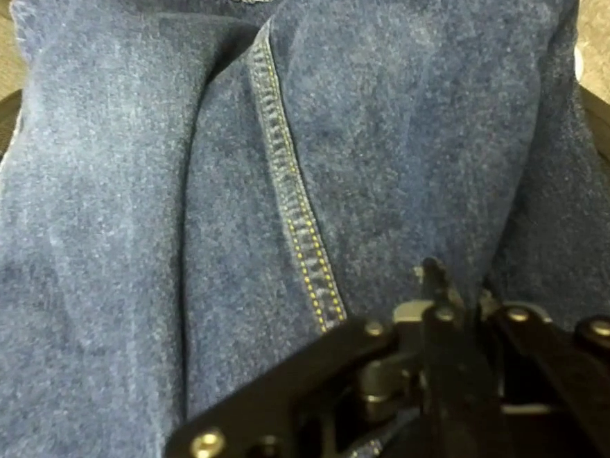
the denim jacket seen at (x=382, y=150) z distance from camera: 0.192 m
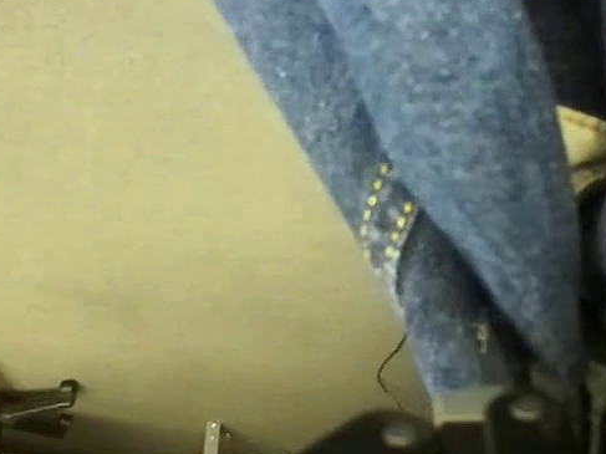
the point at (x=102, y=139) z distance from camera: 2.329 m
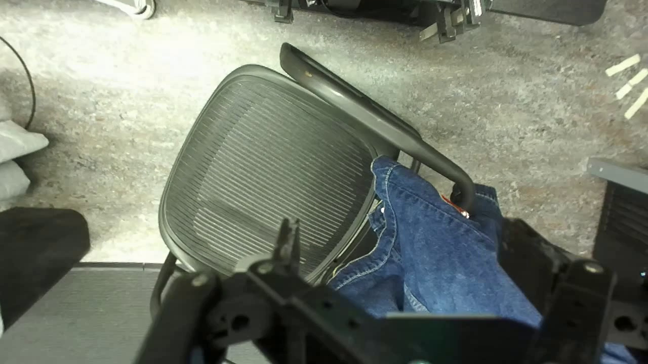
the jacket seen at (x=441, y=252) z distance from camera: 0.478 m
